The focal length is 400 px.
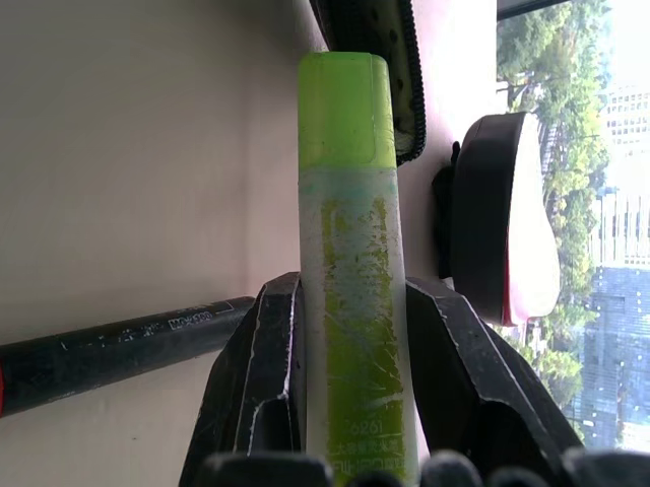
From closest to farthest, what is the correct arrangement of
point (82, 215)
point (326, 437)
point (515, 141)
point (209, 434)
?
point (209, 434)
point (326, 437)
point (82, 215)
point (515, 141)

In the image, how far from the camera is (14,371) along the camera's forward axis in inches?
3.53

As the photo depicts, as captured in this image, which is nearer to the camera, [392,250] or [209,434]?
[209,434]

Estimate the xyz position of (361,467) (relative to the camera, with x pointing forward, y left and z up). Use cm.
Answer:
(7.8, -0.8, -4.4)

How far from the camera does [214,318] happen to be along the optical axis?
0.444ft

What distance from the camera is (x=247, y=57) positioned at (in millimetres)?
158

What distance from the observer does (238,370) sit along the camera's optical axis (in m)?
0.062

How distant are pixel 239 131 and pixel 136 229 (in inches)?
2.16

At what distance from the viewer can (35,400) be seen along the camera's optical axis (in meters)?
0.093

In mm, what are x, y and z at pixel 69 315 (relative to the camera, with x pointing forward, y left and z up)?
(111, 70, -20)

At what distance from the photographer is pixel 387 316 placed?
0.084 meters

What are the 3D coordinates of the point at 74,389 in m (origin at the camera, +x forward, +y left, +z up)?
(0.101, 0.062, -0.037)

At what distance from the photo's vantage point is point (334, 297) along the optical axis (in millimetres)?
85

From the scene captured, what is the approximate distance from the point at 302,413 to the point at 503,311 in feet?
0.964

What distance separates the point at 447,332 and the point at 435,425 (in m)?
0.018

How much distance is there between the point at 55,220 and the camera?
109 mm

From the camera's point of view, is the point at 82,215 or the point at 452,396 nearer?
the point at 452,396

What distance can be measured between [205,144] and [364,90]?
0.233 feet

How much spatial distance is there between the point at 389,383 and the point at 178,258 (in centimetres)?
8.8

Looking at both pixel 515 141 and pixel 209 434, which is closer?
pixel 209 434

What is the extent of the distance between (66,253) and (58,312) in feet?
0.055

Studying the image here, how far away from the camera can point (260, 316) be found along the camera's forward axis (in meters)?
0.074

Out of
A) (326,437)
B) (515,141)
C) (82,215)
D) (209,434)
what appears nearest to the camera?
(209,434)
